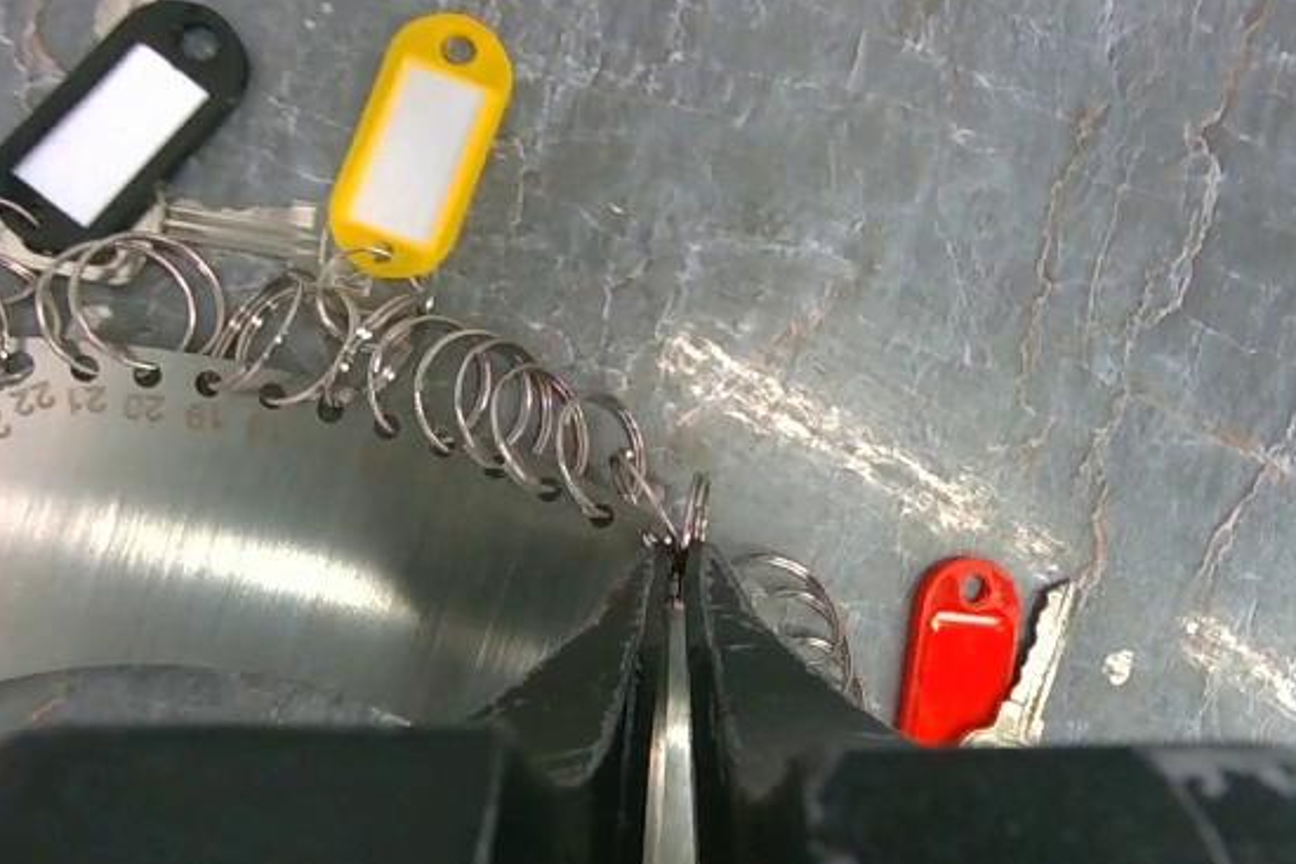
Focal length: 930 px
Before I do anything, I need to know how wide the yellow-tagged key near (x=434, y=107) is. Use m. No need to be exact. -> 0.02 meters
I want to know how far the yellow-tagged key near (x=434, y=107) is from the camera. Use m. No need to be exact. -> 0.16 meters
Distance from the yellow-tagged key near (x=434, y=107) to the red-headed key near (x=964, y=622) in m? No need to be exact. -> 0.14 meters
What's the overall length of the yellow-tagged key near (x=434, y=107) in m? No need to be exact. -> 0.05 meters
